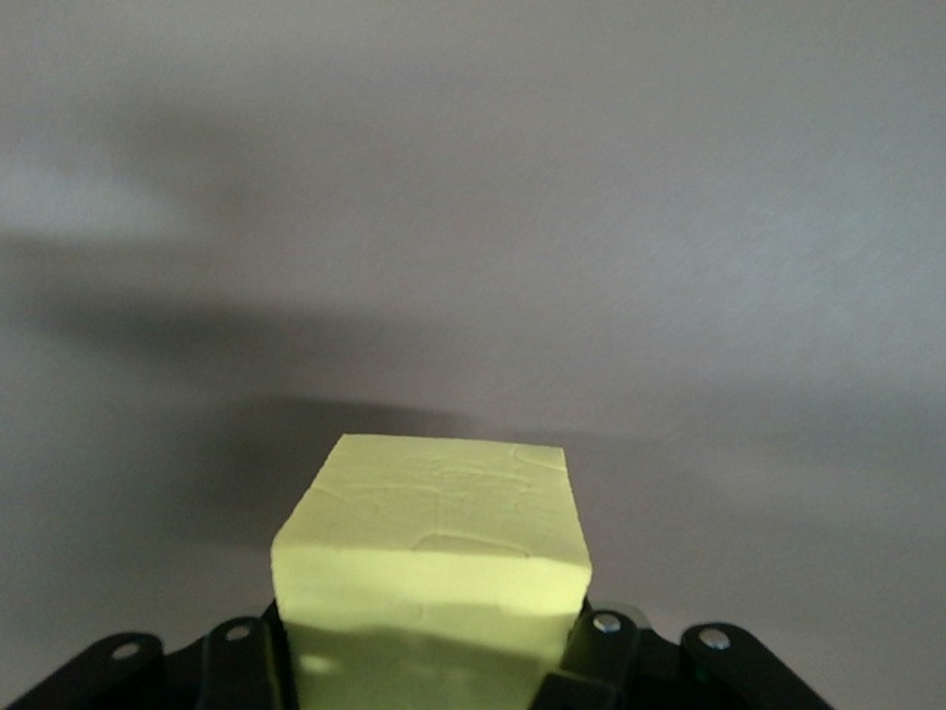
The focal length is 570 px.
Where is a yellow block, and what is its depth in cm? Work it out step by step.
Pixel: (432, 565)
Edges: (272, 572), (590, 572)
Size in pixels = 590 - 272 = 318 px
Real size ~ 6.3 cm
Distance = focal length * real size / size in pixels = 570 * 6.3 / 318 = 11.3 cm
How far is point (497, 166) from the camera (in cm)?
24.6
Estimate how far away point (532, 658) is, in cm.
11.6
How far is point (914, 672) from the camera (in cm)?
25.9
